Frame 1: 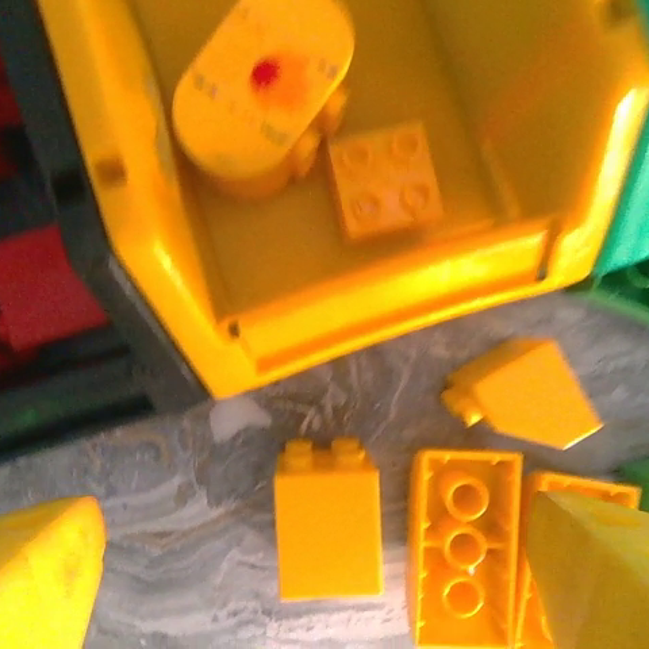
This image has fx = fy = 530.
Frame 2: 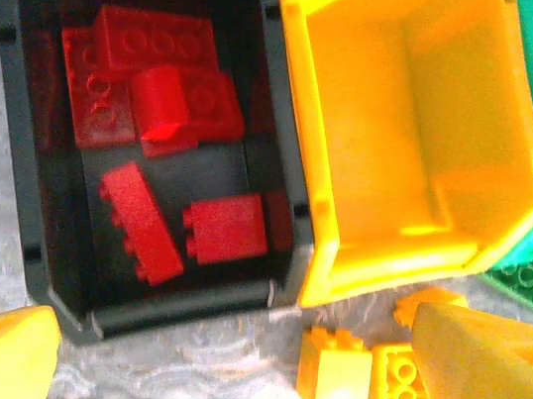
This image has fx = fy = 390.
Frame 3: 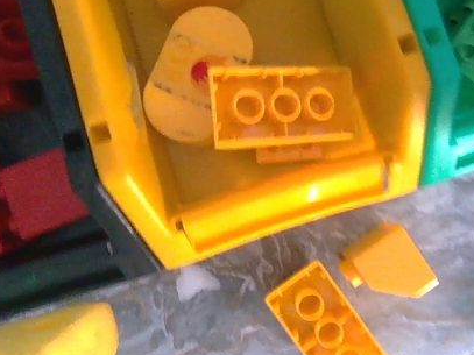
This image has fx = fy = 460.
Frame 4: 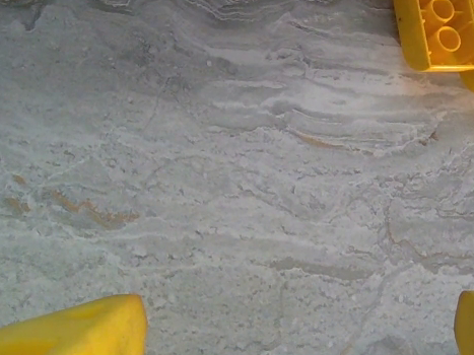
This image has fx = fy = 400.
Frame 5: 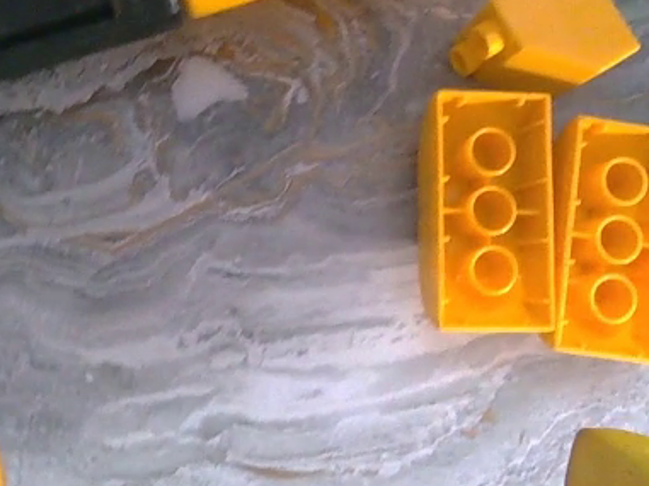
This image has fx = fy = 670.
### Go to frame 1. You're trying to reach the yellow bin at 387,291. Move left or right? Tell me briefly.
Pretty sure it's right.

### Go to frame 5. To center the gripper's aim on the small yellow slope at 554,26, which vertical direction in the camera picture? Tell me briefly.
Needs to go up.

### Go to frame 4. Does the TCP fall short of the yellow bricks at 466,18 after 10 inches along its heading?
No

